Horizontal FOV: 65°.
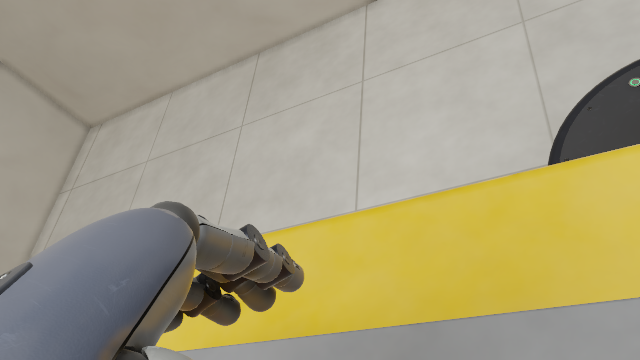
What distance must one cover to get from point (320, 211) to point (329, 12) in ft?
3.187

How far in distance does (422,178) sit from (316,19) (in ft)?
3.400

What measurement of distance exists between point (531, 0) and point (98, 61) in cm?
193.8

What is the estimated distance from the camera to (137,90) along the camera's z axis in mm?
2564

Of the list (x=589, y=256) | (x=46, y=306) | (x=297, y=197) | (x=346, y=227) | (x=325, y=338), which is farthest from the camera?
(x=297, y=197)

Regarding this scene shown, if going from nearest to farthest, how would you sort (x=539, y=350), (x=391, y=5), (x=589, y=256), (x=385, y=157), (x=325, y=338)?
(x=539, y=350)
(x=325, y=338)
(x=589, y=256)
(x=385, y=157)
(x=391, y=5)

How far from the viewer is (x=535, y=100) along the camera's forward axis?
52.95 inches

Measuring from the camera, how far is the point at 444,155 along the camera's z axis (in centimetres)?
140.3

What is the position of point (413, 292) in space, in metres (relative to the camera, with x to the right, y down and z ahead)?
(0.076, 0.091, 0.406)

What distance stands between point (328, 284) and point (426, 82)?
4.156ft

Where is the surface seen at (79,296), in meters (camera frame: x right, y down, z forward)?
(-0.044, 0.021, 0.091)

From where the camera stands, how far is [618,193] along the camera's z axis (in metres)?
0.364

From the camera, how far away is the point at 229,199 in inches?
71.15

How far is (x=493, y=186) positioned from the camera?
0.422 meters

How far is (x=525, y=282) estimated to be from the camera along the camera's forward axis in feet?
1.192

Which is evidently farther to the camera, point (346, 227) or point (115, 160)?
point (115, 160)

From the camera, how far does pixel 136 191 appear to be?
7.173 ft

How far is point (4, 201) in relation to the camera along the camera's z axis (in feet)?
7.651

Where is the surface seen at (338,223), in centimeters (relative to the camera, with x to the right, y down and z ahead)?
(1.8, 4.3, 48.9)

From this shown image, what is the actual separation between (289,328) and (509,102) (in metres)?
1.142

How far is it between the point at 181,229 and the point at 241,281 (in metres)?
0.090

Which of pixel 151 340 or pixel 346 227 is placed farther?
pixel 346 227

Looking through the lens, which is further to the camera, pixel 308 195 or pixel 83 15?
pixel 83 15
